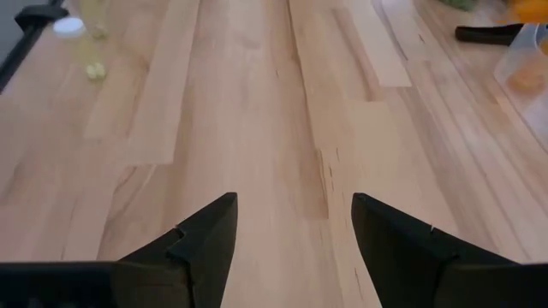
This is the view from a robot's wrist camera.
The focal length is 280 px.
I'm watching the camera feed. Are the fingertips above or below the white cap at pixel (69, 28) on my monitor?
below
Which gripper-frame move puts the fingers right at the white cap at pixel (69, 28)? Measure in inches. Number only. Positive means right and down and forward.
(-8.3, -3.1, +7.9)
